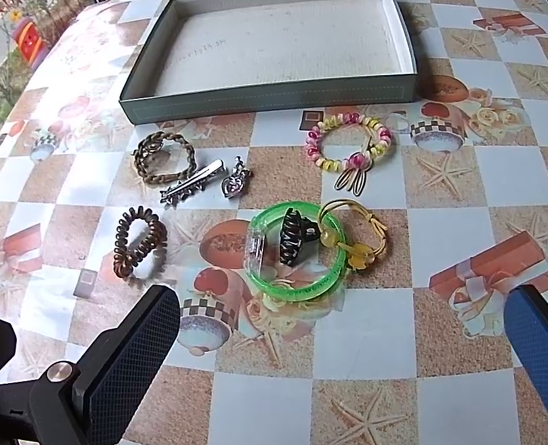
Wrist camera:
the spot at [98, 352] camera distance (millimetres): 82
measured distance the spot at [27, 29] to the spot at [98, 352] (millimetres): 1301
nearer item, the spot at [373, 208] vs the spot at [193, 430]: spot at [193, 430]
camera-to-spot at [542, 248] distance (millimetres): 242
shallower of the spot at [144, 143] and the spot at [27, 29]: spot at [144, 143]
